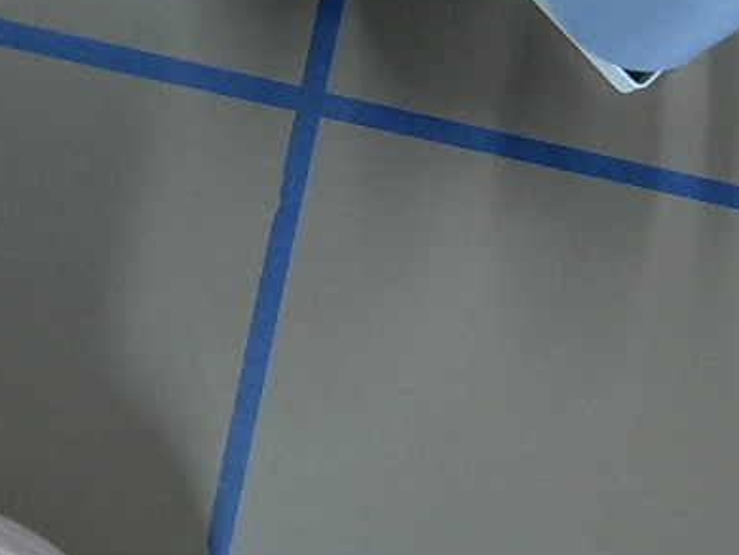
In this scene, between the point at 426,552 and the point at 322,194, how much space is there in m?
0.154

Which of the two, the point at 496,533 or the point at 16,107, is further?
the point at 496,533

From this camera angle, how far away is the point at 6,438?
0.343 m

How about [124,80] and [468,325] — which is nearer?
[124,80]

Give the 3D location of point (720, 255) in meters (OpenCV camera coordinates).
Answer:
(0.151, -0.009, 0.379)

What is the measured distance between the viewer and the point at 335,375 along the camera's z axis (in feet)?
1.179

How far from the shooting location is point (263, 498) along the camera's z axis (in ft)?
1.175

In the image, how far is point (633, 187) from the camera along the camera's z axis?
0.372 m

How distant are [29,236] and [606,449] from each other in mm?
252

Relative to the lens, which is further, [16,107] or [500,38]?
[500,38]

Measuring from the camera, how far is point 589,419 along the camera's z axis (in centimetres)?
37.5

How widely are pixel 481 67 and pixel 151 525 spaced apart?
0.749 feet

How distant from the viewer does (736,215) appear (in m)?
0.379

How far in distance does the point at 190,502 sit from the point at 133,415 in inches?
1.65

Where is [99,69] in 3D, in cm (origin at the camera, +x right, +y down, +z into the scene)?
(-10.6, -8.1, 33.9)

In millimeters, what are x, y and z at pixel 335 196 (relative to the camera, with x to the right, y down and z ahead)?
(-14, -33, 355)

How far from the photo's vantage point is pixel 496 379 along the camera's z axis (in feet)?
1.209

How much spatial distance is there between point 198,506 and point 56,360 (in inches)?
3.19

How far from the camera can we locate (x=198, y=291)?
35.0 cm

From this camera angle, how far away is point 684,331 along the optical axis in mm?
379

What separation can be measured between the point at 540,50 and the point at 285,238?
13.1 centimetres
